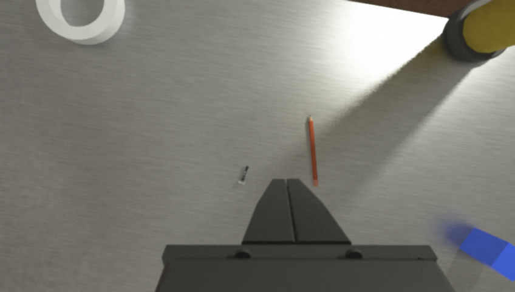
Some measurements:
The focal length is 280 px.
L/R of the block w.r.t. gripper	right
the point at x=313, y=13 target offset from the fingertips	right: 6.4 centimeters / up: 5.7 centimeters / forward: 35.7 centimeters
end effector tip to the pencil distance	30.2 centimeters
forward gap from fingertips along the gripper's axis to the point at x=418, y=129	29.3 centimeters
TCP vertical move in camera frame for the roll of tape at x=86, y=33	up
